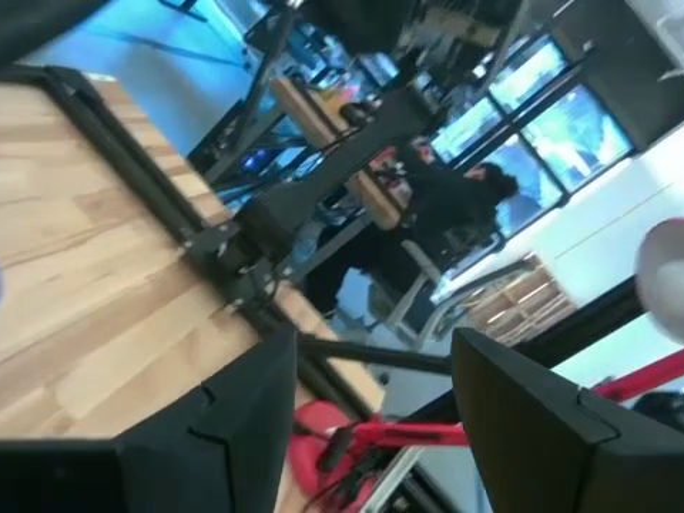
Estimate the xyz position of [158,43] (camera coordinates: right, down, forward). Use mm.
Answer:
(-1266, -1472, 3179)

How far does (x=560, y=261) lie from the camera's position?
430.8 centimetres

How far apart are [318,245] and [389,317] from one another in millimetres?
511

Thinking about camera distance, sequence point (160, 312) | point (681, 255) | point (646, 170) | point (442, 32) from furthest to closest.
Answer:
point (646, 170)
point (160, 312)
point (681, 255)
point (442, 32)

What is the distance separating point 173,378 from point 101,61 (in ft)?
8.297

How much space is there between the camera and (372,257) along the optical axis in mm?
2125

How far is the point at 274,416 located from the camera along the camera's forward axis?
0.080 metres

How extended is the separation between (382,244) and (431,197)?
0.986 feet

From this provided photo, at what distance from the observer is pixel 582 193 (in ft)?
13.772

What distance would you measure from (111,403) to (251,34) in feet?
14.191

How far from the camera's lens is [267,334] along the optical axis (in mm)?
671

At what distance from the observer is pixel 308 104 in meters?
1.893

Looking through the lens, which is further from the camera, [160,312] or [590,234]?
[590,234]

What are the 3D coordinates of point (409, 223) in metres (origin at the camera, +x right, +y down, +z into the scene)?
(0.284, -0.141, 1.950)

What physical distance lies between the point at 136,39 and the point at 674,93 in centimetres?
423.8

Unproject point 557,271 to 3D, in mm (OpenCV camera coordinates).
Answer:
(2026, 141, 4329)

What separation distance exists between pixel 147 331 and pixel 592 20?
15.227ft

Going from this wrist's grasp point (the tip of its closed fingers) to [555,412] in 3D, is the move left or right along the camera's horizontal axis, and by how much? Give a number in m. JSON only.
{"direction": "right", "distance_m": 0.021}

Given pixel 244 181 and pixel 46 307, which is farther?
pixel 244 181

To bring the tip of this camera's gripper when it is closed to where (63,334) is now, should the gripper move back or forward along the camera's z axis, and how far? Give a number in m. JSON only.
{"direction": "forward", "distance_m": 0.330}

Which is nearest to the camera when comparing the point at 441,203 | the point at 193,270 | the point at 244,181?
the point at 193,270

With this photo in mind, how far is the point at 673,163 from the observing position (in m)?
3.931

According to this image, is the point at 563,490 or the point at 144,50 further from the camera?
the point at 144,50

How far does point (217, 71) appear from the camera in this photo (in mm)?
3708

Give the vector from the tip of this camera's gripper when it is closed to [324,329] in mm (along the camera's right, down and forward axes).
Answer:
(-42, 111, 715)

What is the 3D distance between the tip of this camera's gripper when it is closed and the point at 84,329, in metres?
0.446

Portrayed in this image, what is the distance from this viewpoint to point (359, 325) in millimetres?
2404
